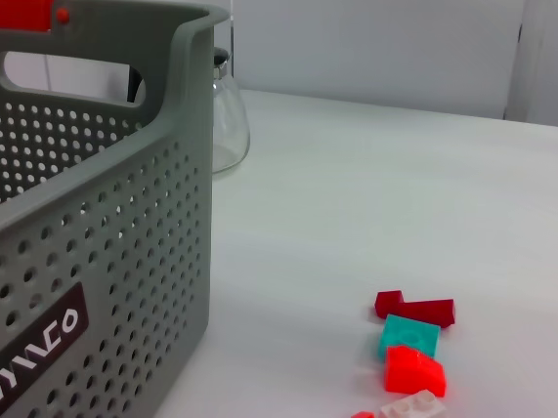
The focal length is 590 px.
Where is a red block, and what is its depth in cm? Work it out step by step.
Pixel: (411, 373)
Edge pixels: (386, 368), (444, 373)
Apparent size = sqrt((444 - 386)**2 + (373 - 368)**2) = 58 px
True size ~ 3.1 cm
Depth = focal length * true size / apparent size = 590 * 3.1 / 58 = 31.5 cm
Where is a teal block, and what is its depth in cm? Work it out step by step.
Pixel: (420, 335)
Edge pixels: (382, 336), (435, 349)
Apparent size = sqrt((435 - 382)**2 + (349 - 336)**2) = 55 px
True size ~ 3.0 cm
Depth = focal length * true size / apparent size = 590 * 3.0 / 55 = 32.2 cm
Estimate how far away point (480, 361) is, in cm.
35.1
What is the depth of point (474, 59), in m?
0.787
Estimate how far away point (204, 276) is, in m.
0.339
